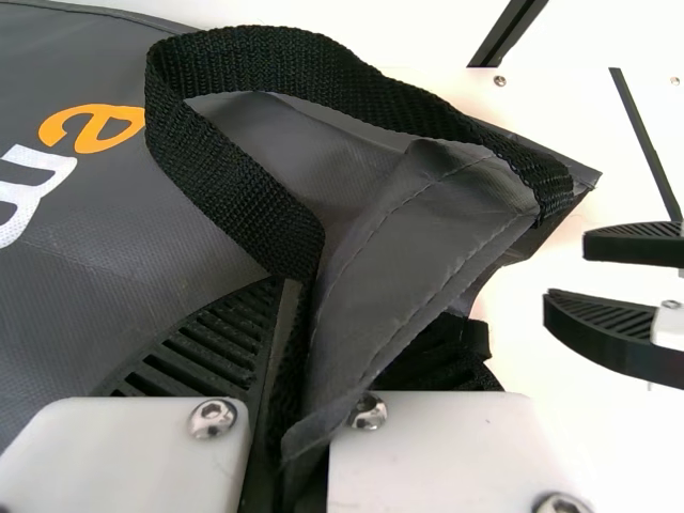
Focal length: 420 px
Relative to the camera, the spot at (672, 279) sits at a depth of 0.414 metres.
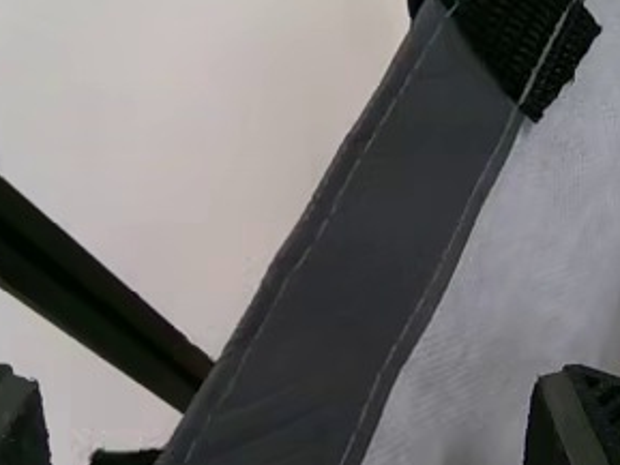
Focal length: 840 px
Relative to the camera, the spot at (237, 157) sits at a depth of 0.561 metres.
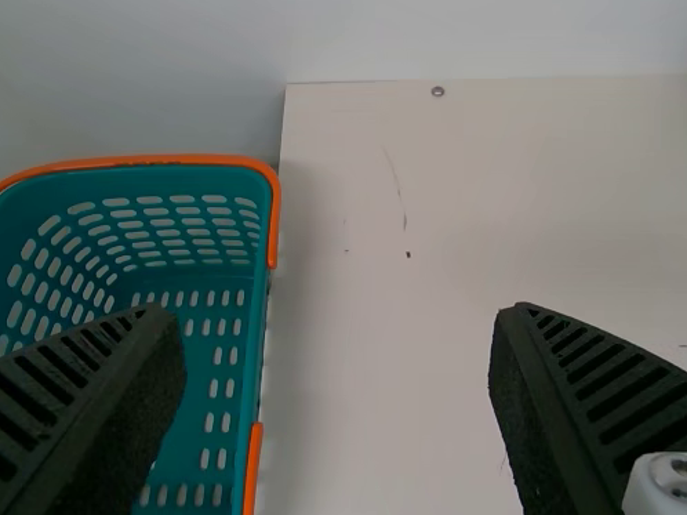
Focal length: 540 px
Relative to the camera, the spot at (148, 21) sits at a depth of 0.551 metres.
